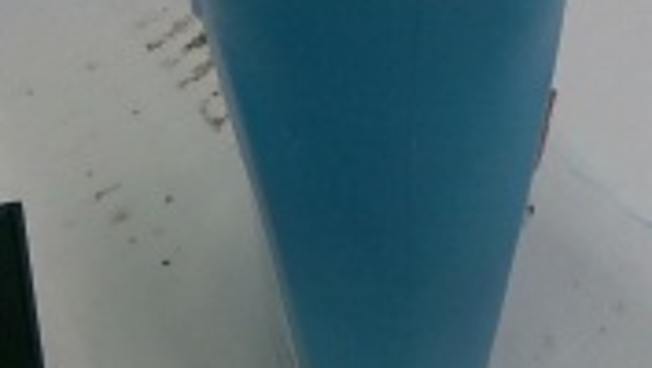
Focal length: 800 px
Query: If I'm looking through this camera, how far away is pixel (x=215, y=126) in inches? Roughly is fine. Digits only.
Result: 10
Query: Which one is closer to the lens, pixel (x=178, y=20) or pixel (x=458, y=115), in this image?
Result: pixel (x=458, y=115)
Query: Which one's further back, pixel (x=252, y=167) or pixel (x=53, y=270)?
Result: pixel (x=53, y=270)
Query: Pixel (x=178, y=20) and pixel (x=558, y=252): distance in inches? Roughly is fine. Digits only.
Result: 6
